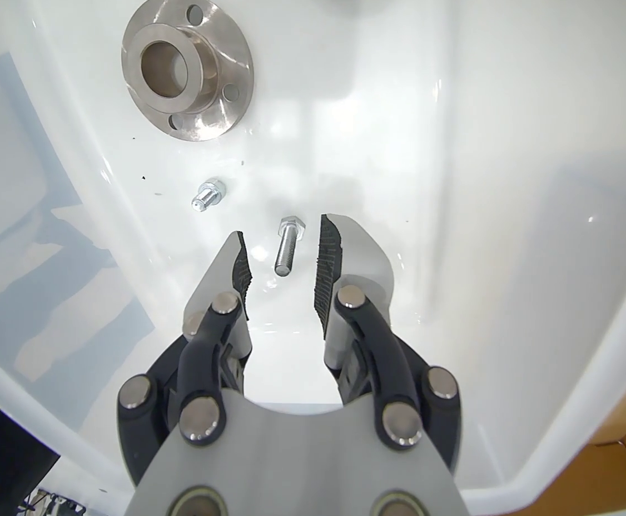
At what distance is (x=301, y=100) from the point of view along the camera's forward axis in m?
0.11

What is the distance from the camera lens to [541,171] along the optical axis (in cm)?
12.6

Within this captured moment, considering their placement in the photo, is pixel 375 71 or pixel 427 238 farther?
pixel 427 238

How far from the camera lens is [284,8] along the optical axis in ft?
0.31

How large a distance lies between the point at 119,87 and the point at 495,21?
165 mm

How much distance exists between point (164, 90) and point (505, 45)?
13.8 cm

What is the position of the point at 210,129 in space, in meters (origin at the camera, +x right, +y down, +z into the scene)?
(-0.049, -0.060, 0.118)

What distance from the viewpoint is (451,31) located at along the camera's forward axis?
0.10m

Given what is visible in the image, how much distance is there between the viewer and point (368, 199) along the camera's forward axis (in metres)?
0.14

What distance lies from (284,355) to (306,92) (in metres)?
0.20

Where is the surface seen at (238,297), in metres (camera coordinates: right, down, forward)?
(-0.026, 0.013, 0.089)

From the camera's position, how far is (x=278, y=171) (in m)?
0.13

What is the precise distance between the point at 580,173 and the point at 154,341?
0.29m

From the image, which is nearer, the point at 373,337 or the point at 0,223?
the point at 373,337

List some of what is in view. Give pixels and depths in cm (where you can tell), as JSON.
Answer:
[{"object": "long bolt", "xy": [286, 244]}, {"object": "short bolt", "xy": [208, 194], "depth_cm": 13.6}]

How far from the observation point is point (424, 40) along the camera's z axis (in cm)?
9.9

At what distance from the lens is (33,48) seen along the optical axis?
0.10 meters

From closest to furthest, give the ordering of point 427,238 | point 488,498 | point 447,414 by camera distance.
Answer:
point 447,414 < point 488,498 < point 427,238
